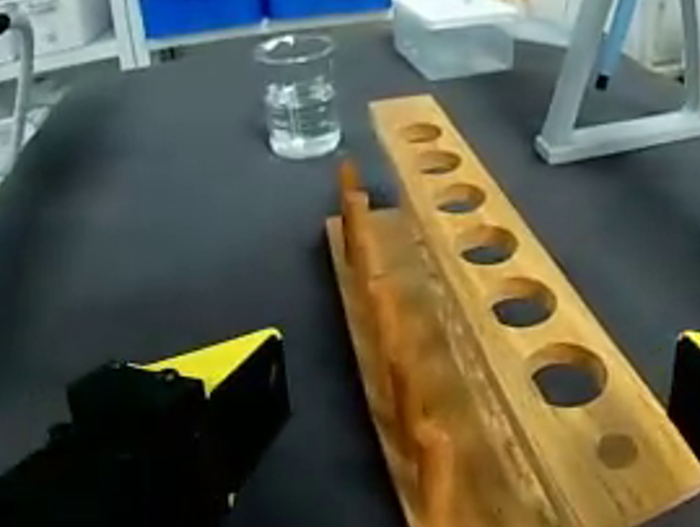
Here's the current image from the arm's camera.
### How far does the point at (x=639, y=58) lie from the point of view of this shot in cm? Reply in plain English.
I'd say 245.5 cm.

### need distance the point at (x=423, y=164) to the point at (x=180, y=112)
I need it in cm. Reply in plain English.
approx 37.3 cm

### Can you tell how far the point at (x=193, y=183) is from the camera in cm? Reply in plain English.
Looks like 41.0 cm.

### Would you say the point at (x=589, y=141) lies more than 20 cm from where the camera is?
Yes

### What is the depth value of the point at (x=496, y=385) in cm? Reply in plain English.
Roughly 13.8 cm from the viewpoint.

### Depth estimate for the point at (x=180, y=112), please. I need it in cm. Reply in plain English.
About 52.6 cm.

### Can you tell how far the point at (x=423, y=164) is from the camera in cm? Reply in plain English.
Approximately 23.4 cm.

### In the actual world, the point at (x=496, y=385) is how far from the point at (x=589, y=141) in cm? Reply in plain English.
My estimate is 30.0 cm.

